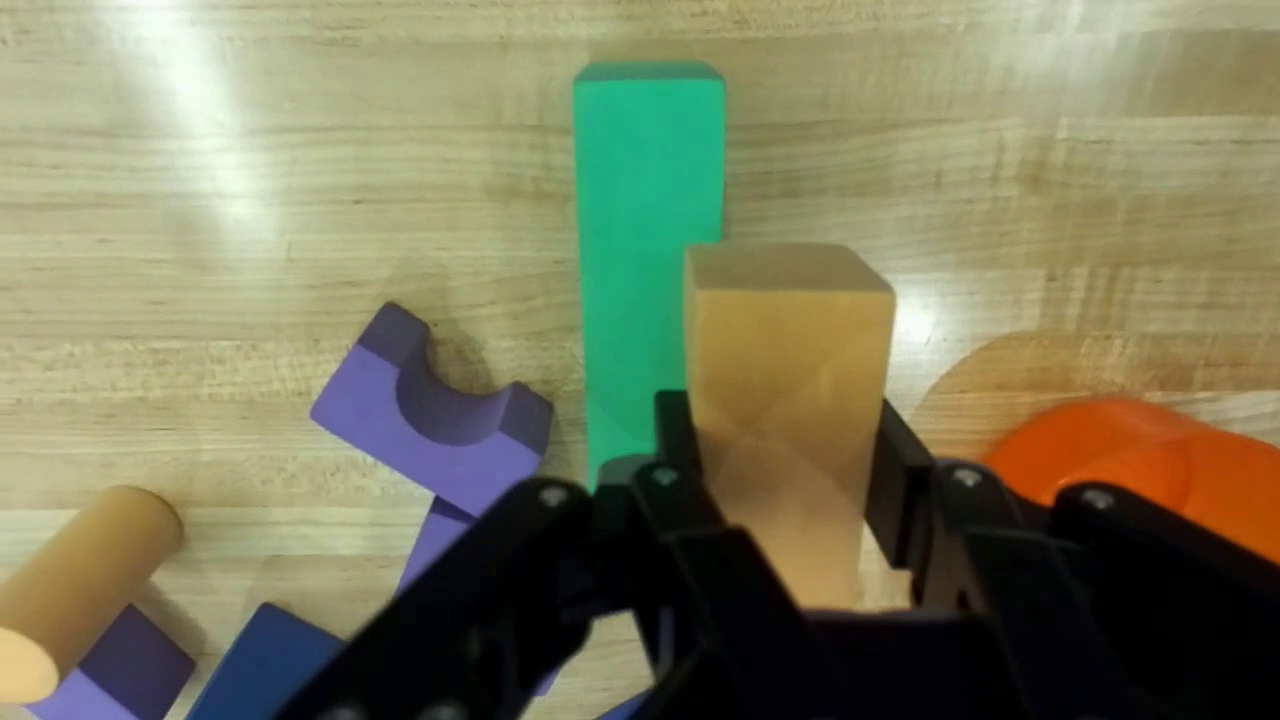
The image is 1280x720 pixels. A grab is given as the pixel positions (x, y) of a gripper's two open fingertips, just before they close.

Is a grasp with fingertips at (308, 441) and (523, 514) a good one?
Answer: No

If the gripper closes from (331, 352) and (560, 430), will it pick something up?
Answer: Yes

